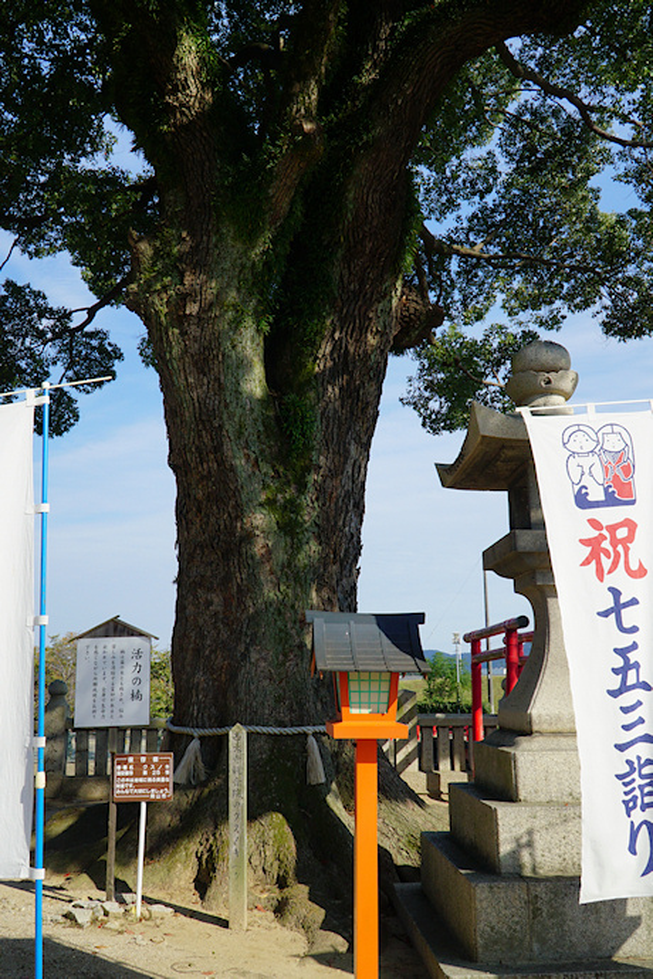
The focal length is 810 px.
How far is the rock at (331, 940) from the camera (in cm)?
576.2
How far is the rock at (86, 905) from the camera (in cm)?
619.9
